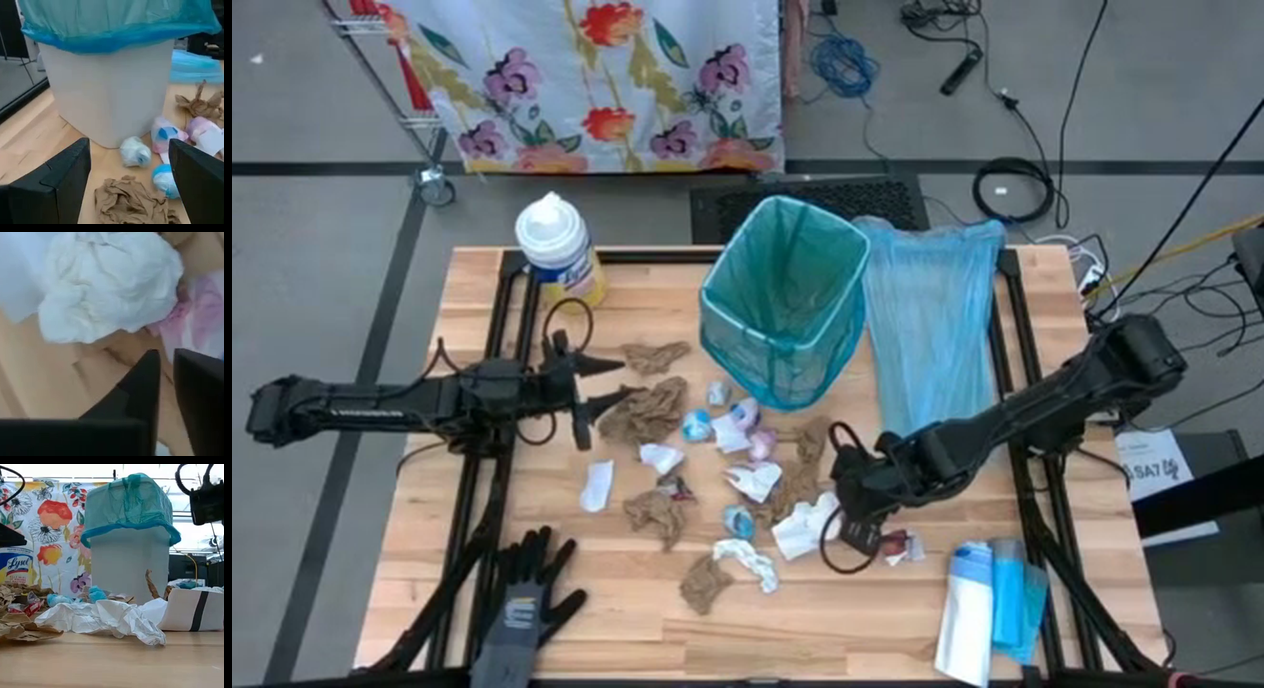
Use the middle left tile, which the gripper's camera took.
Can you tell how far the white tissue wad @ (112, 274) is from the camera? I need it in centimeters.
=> Estimated at 12.2 cm.
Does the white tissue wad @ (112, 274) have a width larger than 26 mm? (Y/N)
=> Y
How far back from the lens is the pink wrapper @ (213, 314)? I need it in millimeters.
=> Its depth is about 139 mm.
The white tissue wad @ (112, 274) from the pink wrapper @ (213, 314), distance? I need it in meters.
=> It's about 0.054 m.
